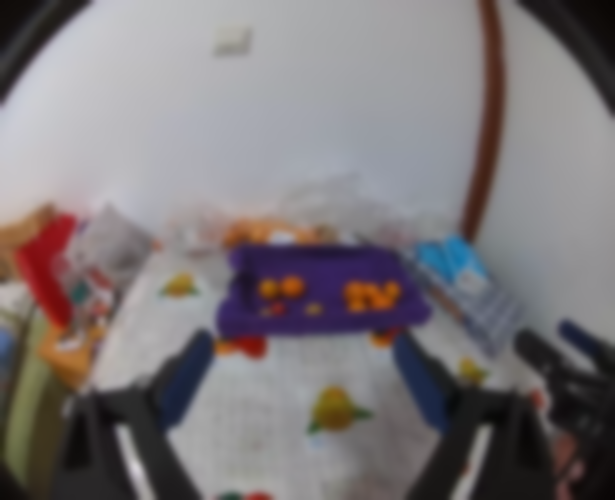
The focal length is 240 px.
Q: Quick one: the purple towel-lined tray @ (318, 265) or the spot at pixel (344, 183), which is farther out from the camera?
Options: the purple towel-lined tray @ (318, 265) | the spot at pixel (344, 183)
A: the spot at pixel (344, 183)
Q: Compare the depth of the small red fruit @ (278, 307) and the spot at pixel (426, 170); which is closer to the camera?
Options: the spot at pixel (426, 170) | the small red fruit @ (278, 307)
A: the small red fruit @ (278, 307)
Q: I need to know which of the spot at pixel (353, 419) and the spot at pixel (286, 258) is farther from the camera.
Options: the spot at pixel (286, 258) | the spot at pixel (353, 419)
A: the spot at pixel (286, 258)
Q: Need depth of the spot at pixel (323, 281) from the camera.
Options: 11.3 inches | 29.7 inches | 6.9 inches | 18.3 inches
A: 18.3 inches
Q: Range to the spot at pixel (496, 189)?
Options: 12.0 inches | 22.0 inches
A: 22.0 inches
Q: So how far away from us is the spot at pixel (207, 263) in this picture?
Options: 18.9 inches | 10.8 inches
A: 18.9 inches
